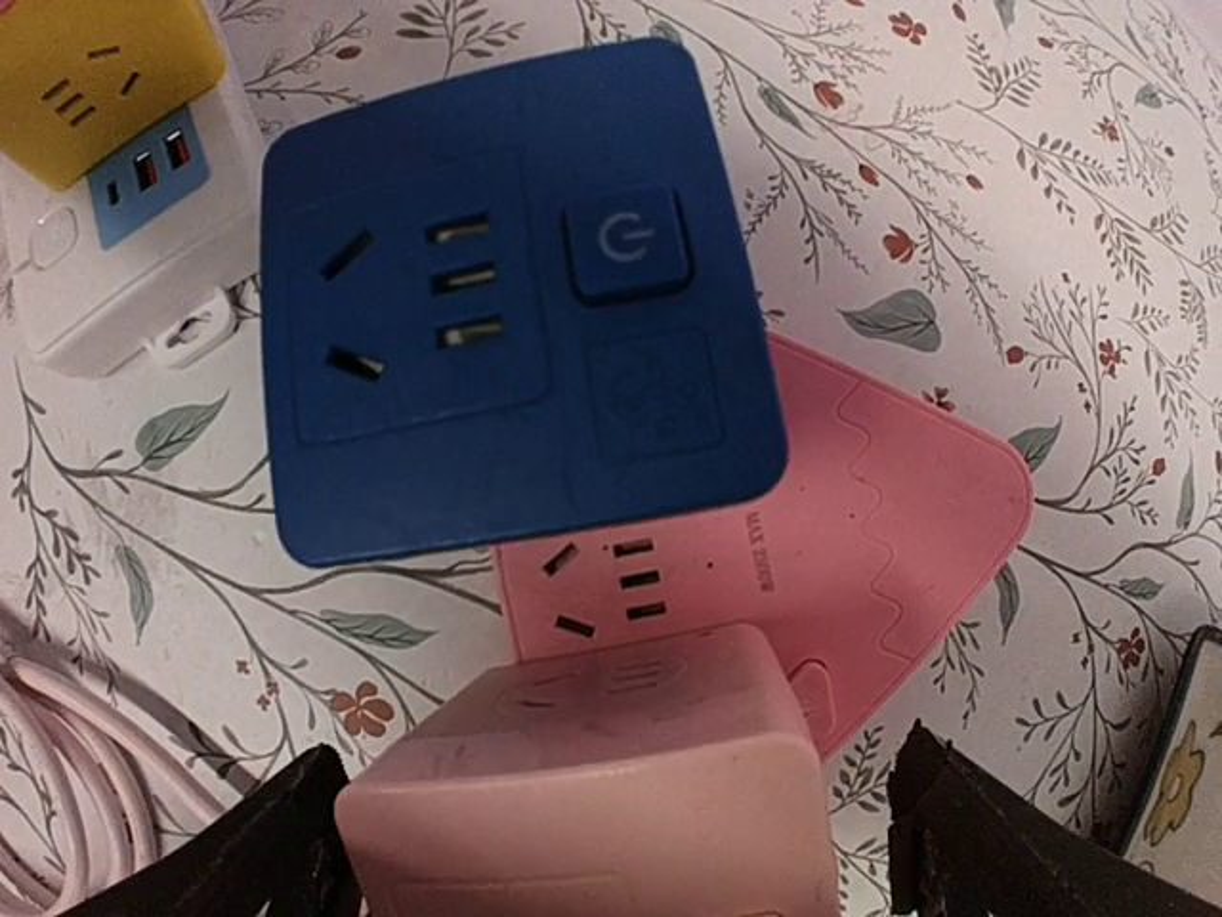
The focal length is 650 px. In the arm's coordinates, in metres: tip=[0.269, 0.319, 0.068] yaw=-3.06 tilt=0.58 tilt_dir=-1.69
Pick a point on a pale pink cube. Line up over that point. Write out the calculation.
Pale pink cube: at (592, 793)
Going straight down, the gripper lands at: (622, 788)
Error right in the picture ~ -0.008 m
Error up in the picture ~ 0.013 m
Picture right, in the arm's axes = (cos(yaw), sin(yaw)) = (cos(-3.06), sin(-3.06)) = (-0.997, -0.082)
Picture up, in the arm's axes = (-sin(yaw), cos(yaw)) = (0.082, -0.997)
Move = error right * picture right + error up * picture up = -0.008 * (-0.997, -0.082) + 0.013 * (0.082, -0.997) = (0.009, -0.012) m
Target = tip + move = (0.269, 0.319) + (0.009, -0.012) = (0.278, 0.307) m
Length of the move = sqrt(0.009**2 + (-0.012)**2) = 0.015 m
Lined up before the move (within 0.02 m)? 0.015 < 0.02, so yes
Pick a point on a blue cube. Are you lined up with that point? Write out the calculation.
Blue cube: at (506, 287)
Going straight down, the gripper lands at: (622, 788)
Error right in the picture ~ -0.016 m
Error up in the picture ~ 0.067 m
Picture right, in the arm's axes = (cos(yaw), sin(yaw)) = (cos(-3.06), sin(-3.06)) = (-0.997, -0.082)
Picture up, in the arm's axes = (-sin(yaw), cos(yaw)) = (0.082, -0.997)
Move = error right * picture right + error up * picture up = -0.016 * (-0.997, -0.082) + 0.067 * (0.082, -0.997) = (0.021, -0.065) m
Target = tip + move = (0.269, 0.319) + (0.021, -0.065) = (0.290, 0.254) m
Length of the move = sqrt(0.021**2 + (-0.065)**2) = 0.068 m
Lined up (within 0.02 m)? 0.068 >= 0.02, so no
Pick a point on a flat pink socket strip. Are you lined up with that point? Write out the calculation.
Flat pink socket strip: at (898, 507)
Going straight down, the gripper lands at: (622, 788)
Error right in the picture ~ 0.058 m
Error up in the picture ~ 0.044 m
Picture right, in the arm's axes = (cos(yaw), sin(yaw)) = (cos(-3.06), sin(-3.06)) = (-0.997, -0.082)
Picture up, in the arm's axes = (-sin(yaw), cos(yaw)) = (0.082, -0.997)
Move = error right * picture right + error up * picture up = 0.058 * (-0.997, -0.082) + 0.044 * (0.082, -0.997) = (-0.054, -0.049) m
Target = tip + move = (0.269, 0.319) + (-0.054, -0.049) = (0.215, 0.270) m
Length of the move = sqrt((-0.054)**2 + (-0.049)**2) = 0.073 m
Lined up (within 0.02 m)? 0.073 >= 0.02, so no
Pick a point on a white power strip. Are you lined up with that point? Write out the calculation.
White power strip: at (125, 287)
Going straight down, the gripper lands at: (622, 788)
Error right in the picture ~ -0.112 m
Error up in the picture ~ 0.097 m
Picture right, in the arm's axes = (cos(yaw), sin(yaw)) = (cos(-3.06), sin(-3.06)) = (-0.997, -0.082)
Picture up, in the arm's axes = (-sin(yaw), cos(yaw)) = (0.082, -0.997)
Move = error right * picture right + error up * picture up = -0.112 * (-0.997, -0.082) + 0.097 * (0.082, -0.997) = (0.120, -0.088) m
Target = tip + move = (0.269, 0.319) + (0.120, -0.088) = (0.389, 0.231) m
Length of the move = sqrt(0.120**2 + (-0.088)**2) = 0.149 m
Lined up (within 0.02 m)? 0.149 >= 0.02, so no
